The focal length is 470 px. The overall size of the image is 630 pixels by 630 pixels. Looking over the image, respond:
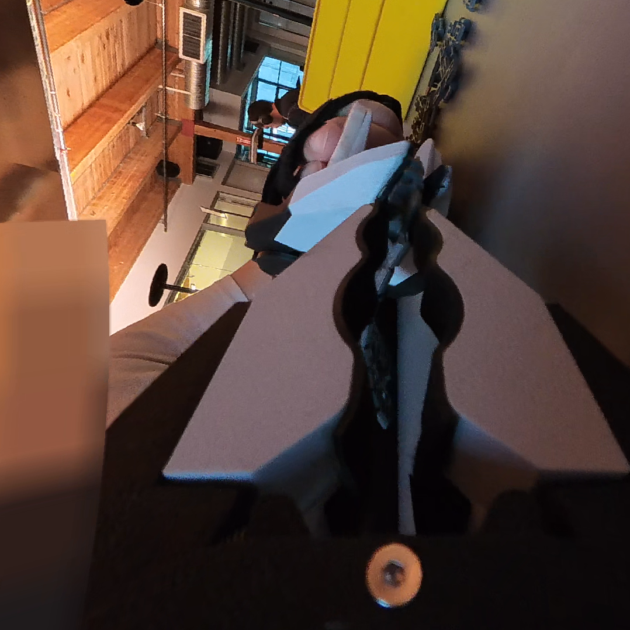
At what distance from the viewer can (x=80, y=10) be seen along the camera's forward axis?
4628mm

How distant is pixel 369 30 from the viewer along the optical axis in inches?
14.28

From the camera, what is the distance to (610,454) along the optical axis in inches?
2.47

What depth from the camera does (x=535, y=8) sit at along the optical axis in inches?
6.64

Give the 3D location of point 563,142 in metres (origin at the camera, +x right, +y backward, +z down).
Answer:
(0.081, -0.133, -0.056)

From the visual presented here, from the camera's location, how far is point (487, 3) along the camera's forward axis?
9.40 inches

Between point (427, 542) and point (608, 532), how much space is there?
0.074 feet

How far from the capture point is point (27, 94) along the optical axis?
358.3 centimetres

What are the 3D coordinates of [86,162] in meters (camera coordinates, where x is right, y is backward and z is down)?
(-2.189, -5.032, -1.584)

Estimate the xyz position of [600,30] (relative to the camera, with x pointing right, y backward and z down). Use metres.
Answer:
(0.088, -0.120, -0.088)

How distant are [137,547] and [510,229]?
14.8 centimetres

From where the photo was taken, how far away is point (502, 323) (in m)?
0.085

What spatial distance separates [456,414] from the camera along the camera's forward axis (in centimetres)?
7.2

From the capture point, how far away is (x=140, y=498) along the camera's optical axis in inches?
2.80

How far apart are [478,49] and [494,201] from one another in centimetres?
12.2
